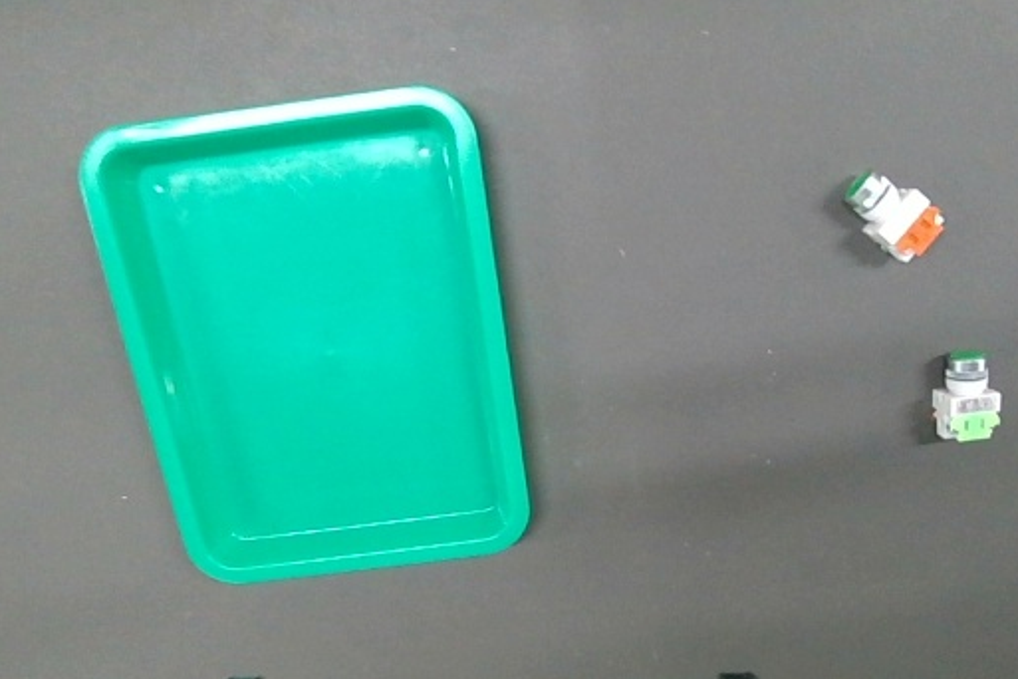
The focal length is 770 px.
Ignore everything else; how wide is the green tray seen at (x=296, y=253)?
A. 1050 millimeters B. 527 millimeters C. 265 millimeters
C.
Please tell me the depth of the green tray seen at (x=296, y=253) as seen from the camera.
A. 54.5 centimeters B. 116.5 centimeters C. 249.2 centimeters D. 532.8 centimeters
A.
